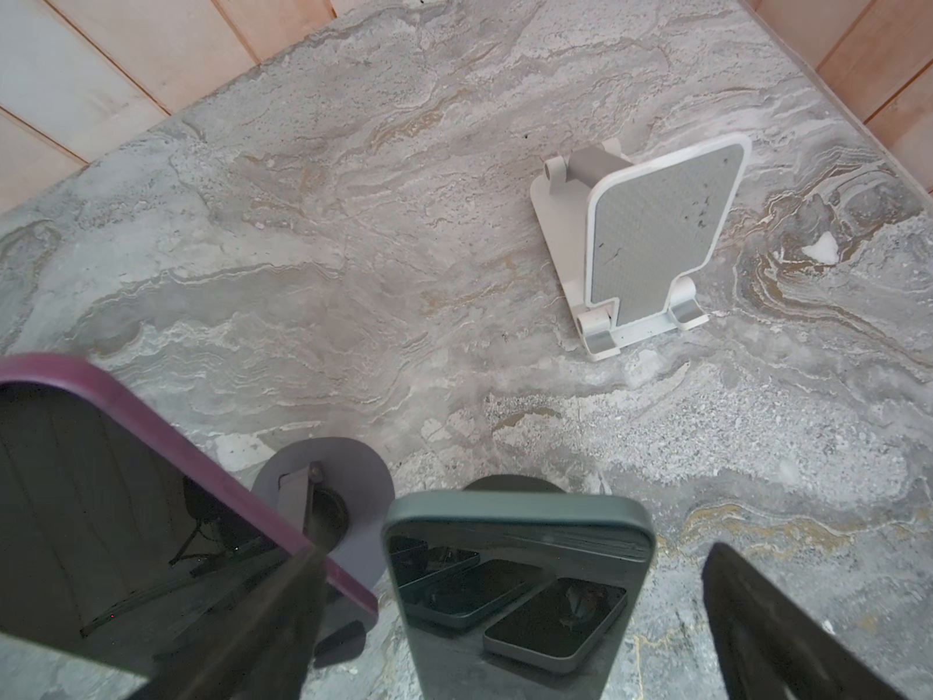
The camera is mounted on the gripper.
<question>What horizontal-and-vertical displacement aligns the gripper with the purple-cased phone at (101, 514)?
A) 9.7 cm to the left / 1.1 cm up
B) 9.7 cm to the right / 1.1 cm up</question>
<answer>A</answer>
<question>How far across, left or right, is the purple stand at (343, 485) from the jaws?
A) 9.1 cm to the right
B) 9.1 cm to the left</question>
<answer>B</answer>
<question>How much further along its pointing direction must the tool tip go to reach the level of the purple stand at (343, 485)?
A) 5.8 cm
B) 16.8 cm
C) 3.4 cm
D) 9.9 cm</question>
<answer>D</answer>
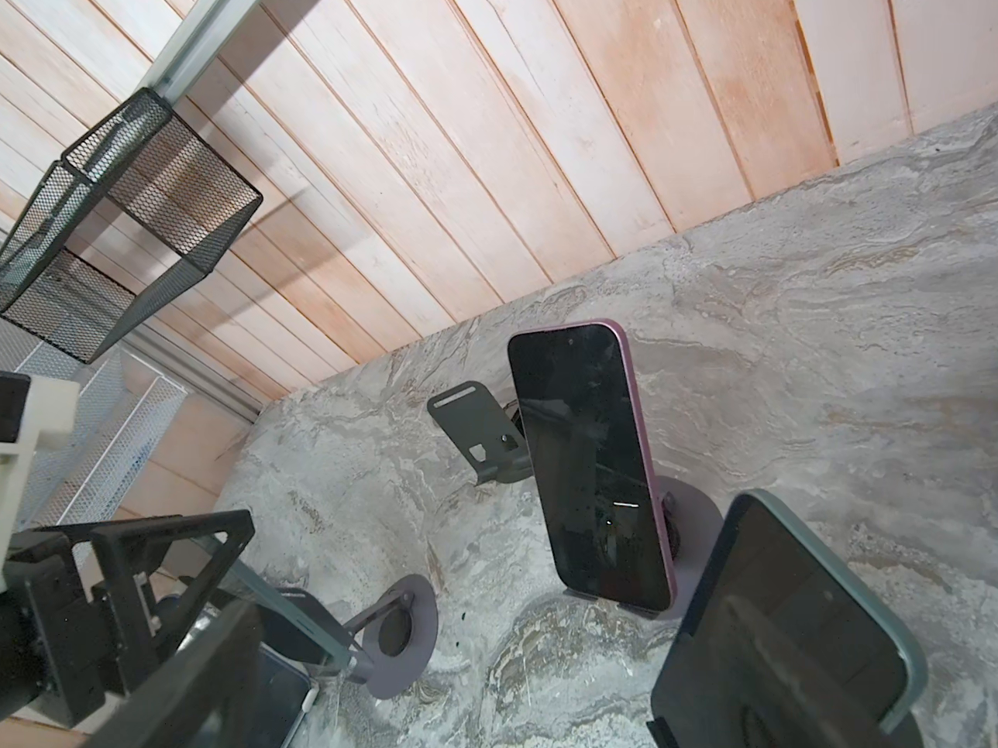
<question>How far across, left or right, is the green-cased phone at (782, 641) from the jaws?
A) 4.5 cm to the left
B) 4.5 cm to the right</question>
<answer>B</answer>
